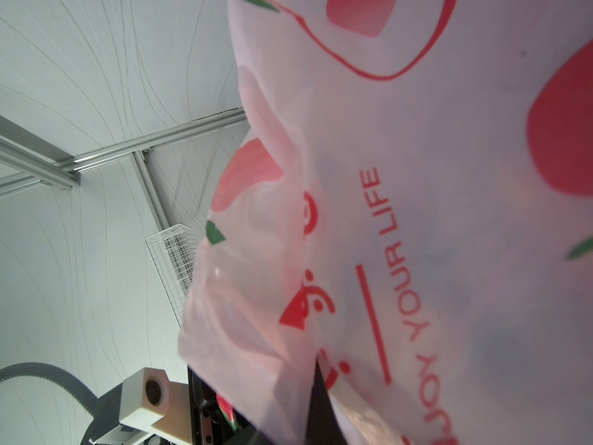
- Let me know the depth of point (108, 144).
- 66.0 centimetres
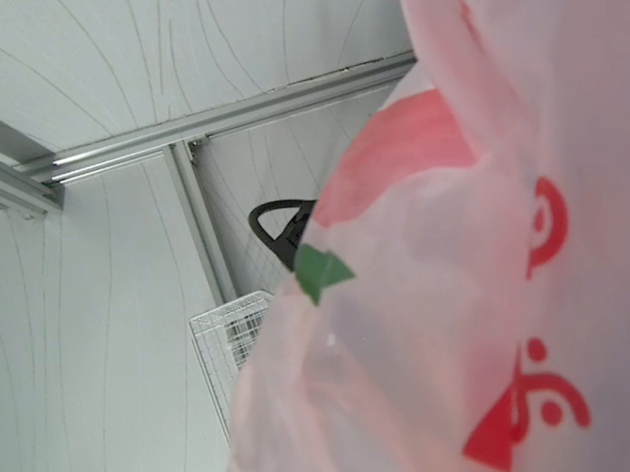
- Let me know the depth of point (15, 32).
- 60.3 centimetres
